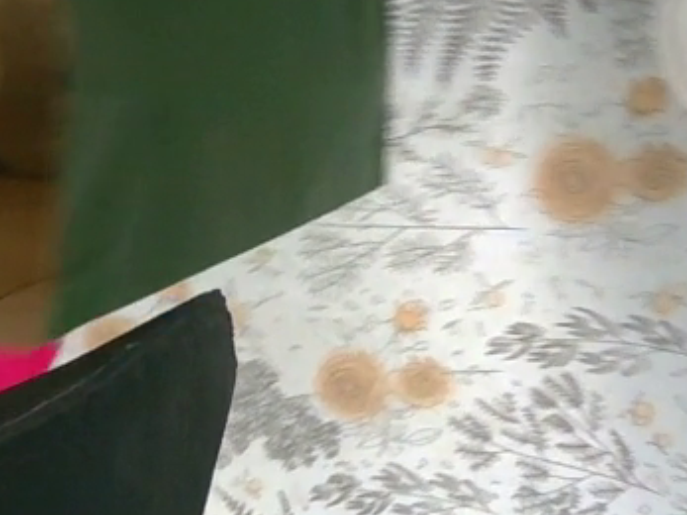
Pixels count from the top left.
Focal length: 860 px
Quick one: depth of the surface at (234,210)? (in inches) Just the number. 11.3
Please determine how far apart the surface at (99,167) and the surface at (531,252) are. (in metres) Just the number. 0.274
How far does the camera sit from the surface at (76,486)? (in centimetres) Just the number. 10.0
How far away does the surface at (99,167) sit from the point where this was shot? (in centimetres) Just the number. 21.9
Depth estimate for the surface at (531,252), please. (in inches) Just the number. 17.4
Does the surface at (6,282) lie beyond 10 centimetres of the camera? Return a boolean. true
